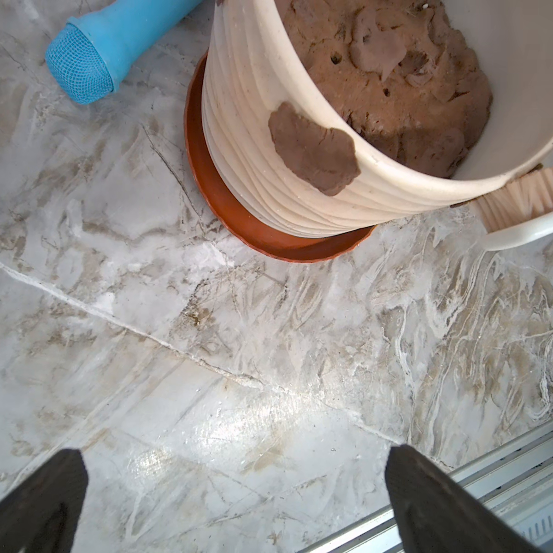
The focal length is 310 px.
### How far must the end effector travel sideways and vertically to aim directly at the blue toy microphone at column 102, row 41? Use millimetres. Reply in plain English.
99 mm left and 137 mm up, roughly.

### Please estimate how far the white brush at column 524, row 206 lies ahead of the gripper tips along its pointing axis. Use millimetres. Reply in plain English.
About 91 mm, forward only.

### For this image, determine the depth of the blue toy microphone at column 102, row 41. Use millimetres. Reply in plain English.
The blue toy microphone at column 102, row 41 sits about 229 mm away.

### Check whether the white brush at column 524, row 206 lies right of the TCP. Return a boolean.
True

